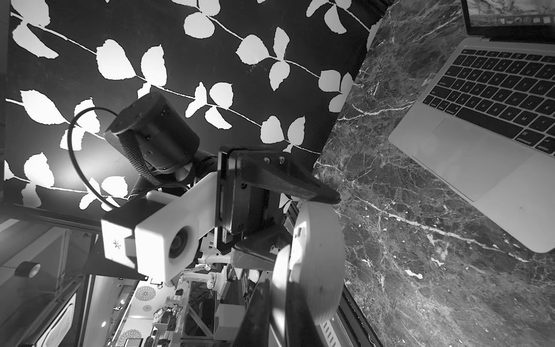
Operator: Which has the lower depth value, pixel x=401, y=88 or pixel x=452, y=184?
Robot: pixel x=452, y=184
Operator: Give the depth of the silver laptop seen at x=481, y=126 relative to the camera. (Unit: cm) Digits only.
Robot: 30.9
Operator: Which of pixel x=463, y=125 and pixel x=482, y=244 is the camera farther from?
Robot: pixel x=463, y=125
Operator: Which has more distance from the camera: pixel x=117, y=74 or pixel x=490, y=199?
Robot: pixel x=117, y=74
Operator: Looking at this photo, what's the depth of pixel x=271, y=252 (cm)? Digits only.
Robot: 20.0
